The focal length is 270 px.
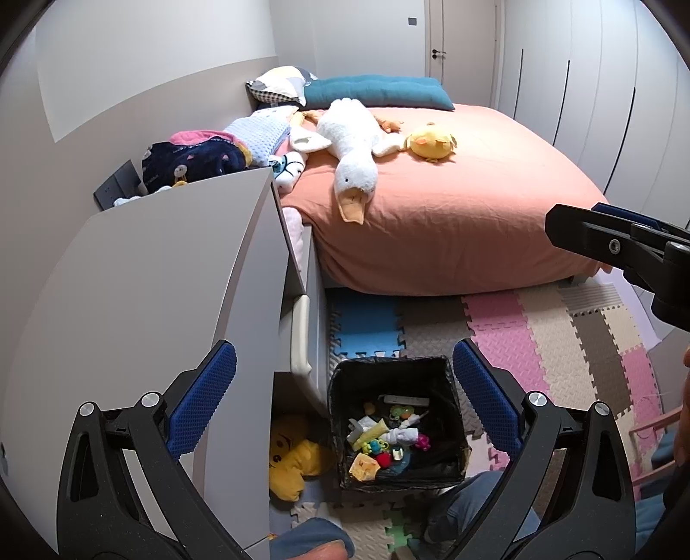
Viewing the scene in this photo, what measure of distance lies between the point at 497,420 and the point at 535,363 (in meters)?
1.102

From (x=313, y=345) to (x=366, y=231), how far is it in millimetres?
378

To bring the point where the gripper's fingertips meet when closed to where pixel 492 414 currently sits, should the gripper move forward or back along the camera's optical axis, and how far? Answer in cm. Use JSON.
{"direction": "back", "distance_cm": 6.1}

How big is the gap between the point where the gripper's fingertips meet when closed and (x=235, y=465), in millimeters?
179

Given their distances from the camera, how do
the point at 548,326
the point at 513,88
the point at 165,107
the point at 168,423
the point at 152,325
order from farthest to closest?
the point at 513,88, the point at 548,326, the point at 165,107, the point at 152,325, the point at 168,423

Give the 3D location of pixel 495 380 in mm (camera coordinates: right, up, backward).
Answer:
(51, -36, -75)

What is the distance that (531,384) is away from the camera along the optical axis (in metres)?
0.786

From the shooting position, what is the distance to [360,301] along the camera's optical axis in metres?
1.116

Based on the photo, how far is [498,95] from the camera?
7.613 feet

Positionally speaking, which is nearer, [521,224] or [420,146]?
[521,224]

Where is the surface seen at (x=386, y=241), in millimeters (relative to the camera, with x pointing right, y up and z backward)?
(127, 104, -845)

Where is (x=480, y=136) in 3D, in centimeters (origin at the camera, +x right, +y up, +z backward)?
(74.3, 76.6, -120.4)

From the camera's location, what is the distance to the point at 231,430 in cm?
19.4

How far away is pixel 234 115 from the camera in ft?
4.060

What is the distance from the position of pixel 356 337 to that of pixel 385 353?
0.129m

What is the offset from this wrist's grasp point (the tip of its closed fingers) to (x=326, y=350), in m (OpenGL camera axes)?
(-0.072, -0.243, -0.818)

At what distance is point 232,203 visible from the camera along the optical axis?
32.6cm

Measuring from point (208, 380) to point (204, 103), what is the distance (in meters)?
1.304

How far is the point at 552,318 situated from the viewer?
37.87 inches

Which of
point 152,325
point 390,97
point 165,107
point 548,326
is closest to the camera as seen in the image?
point 152,325

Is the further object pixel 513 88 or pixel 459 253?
pixel 513 88

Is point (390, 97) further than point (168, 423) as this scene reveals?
Yes

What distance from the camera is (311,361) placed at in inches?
24.35

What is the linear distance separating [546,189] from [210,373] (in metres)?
1.228

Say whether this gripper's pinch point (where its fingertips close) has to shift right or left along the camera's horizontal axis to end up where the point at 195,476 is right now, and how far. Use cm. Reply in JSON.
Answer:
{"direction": "left", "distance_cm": 10.3}

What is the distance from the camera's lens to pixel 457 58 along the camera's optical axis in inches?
81.73

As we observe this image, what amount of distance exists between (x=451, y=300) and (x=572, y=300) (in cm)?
72.9
